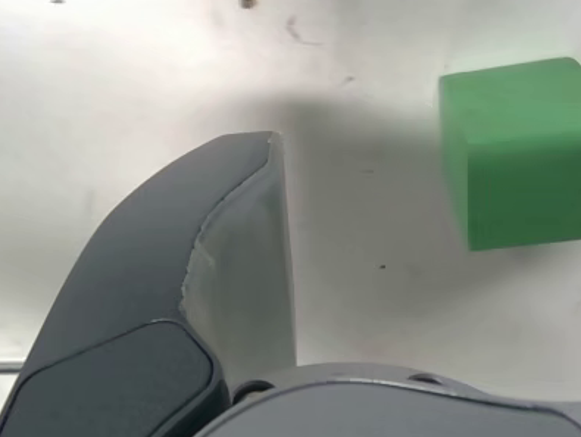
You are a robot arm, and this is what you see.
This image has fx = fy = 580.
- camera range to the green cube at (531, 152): 5.9 in
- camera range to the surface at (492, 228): 6.6 in
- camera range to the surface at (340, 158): 7.9 in
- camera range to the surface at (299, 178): 8.1 in
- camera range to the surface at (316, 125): 7.6 in
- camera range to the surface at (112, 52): 6.9 in
